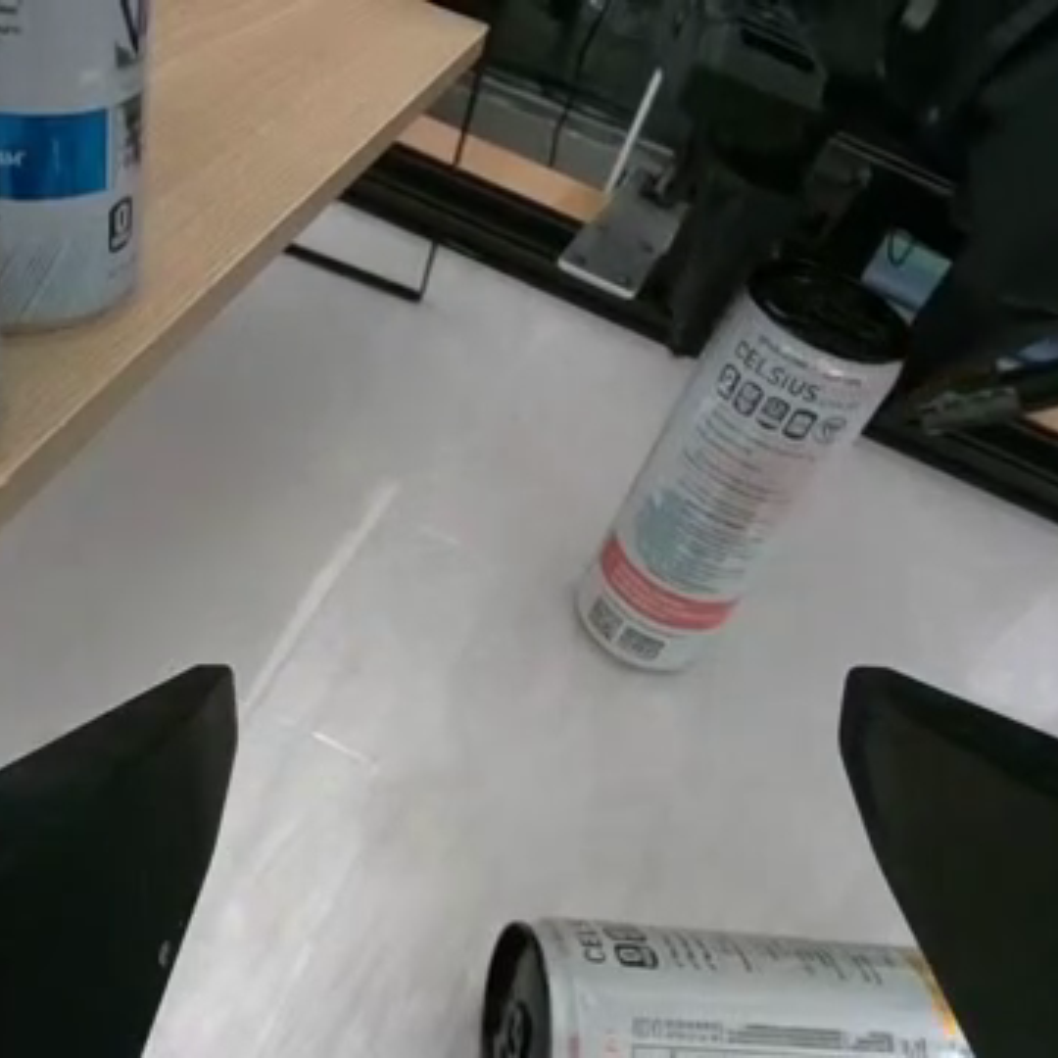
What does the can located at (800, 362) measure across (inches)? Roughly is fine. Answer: Maybe 2 in.
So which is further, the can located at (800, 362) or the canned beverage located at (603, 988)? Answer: I'd go with the can.
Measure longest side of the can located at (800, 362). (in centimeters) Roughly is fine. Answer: It's about 16 cm long.
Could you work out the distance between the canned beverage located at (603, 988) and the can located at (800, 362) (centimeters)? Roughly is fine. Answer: Straight line: 18 cm.
